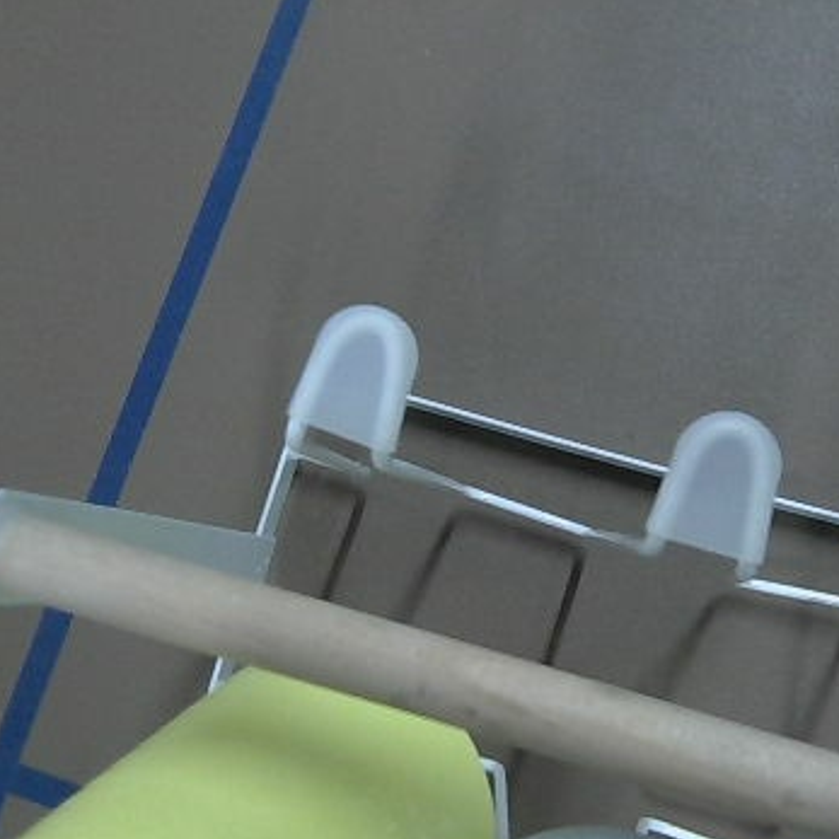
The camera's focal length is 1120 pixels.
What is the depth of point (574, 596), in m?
0.349
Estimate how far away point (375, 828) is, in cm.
21.6
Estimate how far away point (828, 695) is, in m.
0.342
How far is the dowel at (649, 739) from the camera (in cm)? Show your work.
Actual size ≈ 1.3 cm
Opposite edges: (638, 780), (661, 701)
Apparent size = √((661 - 638)² + (780 - 701)²) = 82 px
Distance = focal length × actual size / apparent size = 1120 × 1.3 / 82 = 17.8 cm
